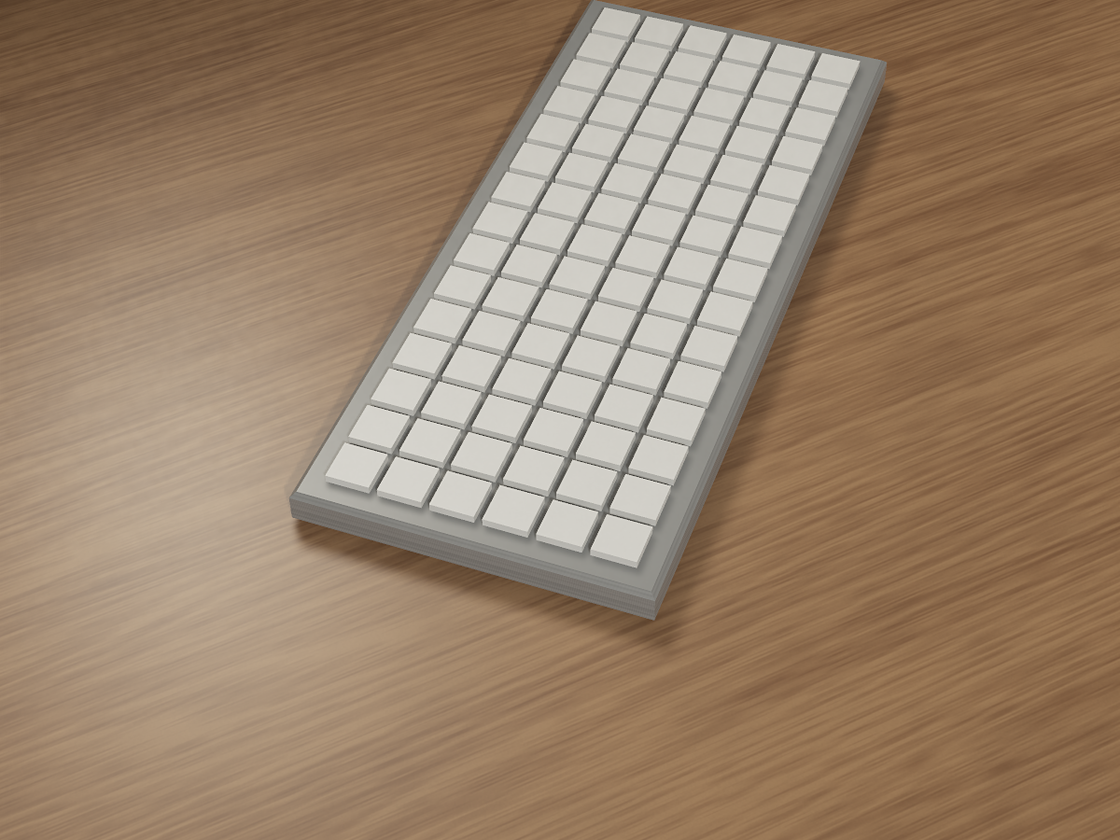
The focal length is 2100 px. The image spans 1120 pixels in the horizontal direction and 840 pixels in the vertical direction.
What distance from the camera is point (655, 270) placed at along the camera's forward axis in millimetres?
775

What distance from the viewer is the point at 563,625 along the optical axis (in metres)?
0.684

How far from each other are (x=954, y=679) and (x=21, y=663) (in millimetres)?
299

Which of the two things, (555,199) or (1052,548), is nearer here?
(1052,548)

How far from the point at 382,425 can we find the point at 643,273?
0.121 meters

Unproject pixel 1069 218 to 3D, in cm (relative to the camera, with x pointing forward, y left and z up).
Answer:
(81.8, -19.8, 7.8)

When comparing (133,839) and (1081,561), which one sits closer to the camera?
(133,839)

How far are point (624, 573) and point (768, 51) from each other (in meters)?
0.285

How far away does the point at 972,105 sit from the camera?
0.867m

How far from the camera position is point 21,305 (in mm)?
791

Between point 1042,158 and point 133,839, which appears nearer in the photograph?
point 133,839

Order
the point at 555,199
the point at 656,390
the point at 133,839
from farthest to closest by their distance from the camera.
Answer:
1. the point at 555,199
2. the point at 656,390
3. the point at 133,839

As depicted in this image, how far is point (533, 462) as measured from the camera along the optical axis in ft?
2.331

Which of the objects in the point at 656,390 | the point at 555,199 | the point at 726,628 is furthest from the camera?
the point at 555,199

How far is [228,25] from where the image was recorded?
910mm

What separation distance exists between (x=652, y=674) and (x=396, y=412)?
0.444 ft

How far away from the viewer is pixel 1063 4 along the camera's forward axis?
36.01 inches

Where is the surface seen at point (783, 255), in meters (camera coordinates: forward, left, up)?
(0.785, -0.084, 0.062)

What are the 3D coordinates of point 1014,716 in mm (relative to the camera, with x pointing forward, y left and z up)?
(658, -142, -93)

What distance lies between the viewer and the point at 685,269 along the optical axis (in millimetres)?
776

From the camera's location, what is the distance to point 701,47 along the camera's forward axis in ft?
2.849

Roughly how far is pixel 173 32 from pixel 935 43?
328 millimetres

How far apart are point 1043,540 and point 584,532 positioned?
155 millimetres
